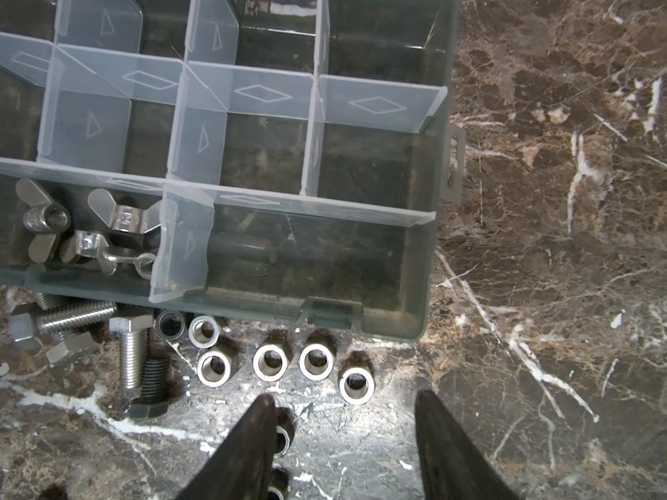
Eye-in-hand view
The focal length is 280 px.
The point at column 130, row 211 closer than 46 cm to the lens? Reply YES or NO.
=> YES
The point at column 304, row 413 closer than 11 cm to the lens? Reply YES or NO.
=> NO
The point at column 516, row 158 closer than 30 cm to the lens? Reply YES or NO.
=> YES
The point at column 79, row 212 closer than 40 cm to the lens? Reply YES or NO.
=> YES
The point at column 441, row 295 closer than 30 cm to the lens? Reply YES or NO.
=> YES
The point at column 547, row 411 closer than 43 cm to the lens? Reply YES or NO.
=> YES
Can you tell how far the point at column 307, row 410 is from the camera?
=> 20.5 cm
